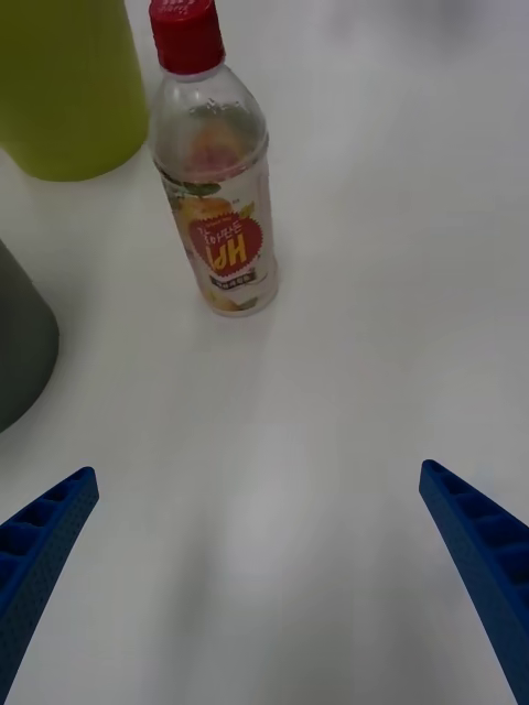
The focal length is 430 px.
The gray bin at pixel (20, 332) lies at roughly 11.8in from the camera.
The green bin at pixel (68, 83) lies at roughly 14.2in from the camera.
The spot at (422, 527) lies at roughly 10.9in from the camera.
The spot at (126, 579) lies at roughly 10.9in from the camera.
The spot at (338, 224) lies at roughly 15.5in from the camera.
